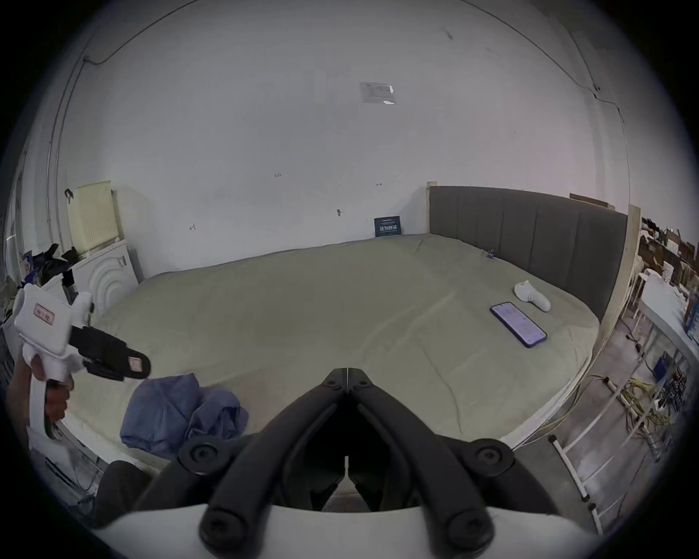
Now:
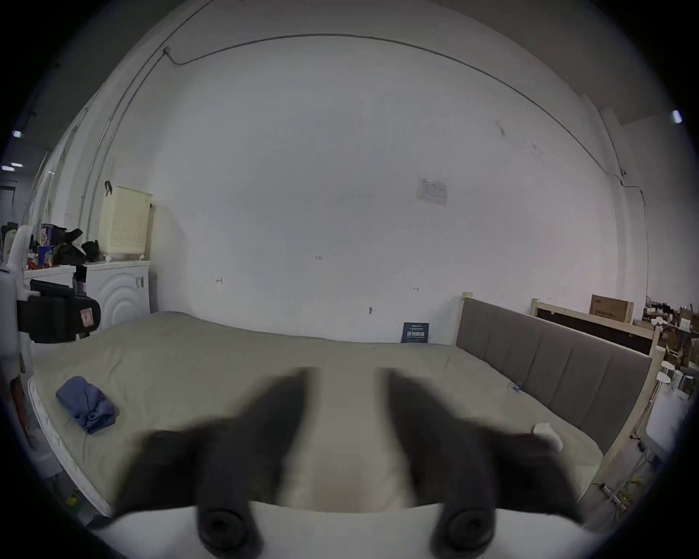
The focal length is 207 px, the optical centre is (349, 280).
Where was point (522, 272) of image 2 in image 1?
[488, 162]
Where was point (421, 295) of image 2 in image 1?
[384, 190]
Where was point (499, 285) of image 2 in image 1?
[464, 174]
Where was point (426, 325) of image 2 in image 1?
[397, 218]
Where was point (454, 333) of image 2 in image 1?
[426, 222]
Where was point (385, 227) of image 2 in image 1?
[336, 132]
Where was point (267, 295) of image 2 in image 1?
[238, 225]
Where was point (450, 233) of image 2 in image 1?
[404, 128]
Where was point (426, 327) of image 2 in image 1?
[397, 220]
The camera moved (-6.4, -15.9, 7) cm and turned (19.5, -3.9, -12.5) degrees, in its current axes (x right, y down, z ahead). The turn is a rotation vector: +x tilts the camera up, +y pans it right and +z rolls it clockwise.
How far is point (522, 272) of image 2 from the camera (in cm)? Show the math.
Same point in image 1: (488, 162)
Lens distortion: too large to triangulate
Depth by eye ~ 126.8 cm
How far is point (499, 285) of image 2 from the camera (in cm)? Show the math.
Same point in image 1: (464, 174)
Lens distortion: too large to triangulate
Depth by eye ~ 126.1 cm
